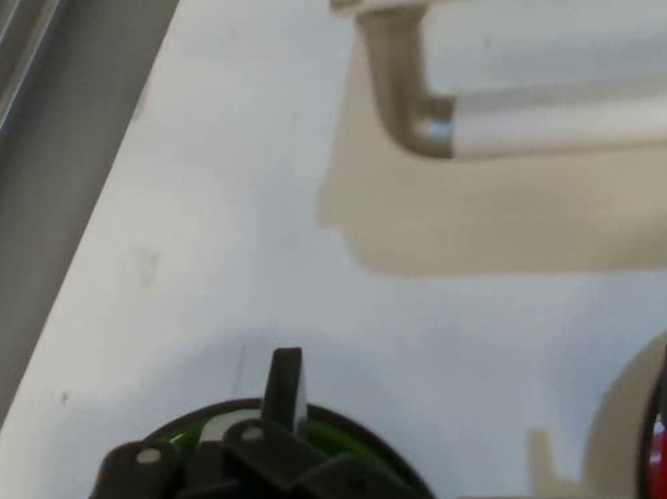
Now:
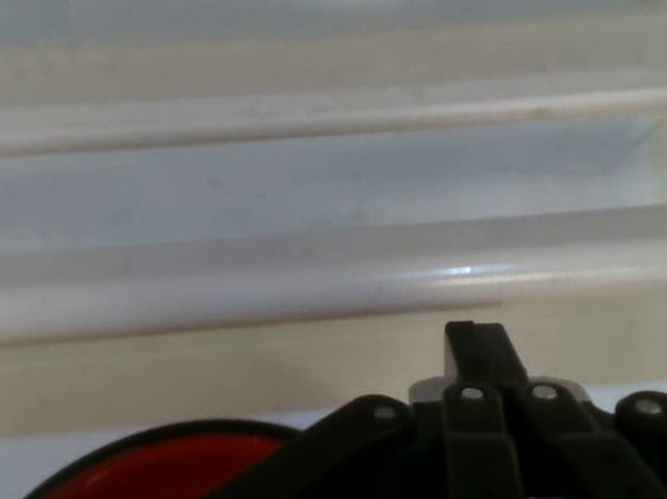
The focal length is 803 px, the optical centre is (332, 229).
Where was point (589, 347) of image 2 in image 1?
out of view
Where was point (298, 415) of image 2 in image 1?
out of view
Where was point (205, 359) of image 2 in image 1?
out of view
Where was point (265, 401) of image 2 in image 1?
out of view
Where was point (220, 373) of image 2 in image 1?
out of view
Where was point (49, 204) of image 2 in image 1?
[635, 69]
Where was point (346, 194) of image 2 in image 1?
out of view
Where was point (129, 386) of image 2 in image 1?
out of view
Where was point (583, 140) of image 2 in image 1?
out of view
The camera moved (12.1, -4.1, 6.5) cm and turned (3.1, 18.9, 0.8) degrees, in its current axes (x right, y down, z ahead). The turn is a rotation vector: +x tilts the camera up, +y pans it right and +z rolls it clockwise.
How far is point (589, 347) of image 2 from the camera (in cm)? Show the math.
Match in image 1: out of view, so can't triangulate
Depth by eye ≈ 30.3 cm
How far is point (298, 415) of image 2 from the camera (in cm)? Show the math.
Match in image 1: out of view, so can't triangulate
Depth by eye ≈ 29.0 cm
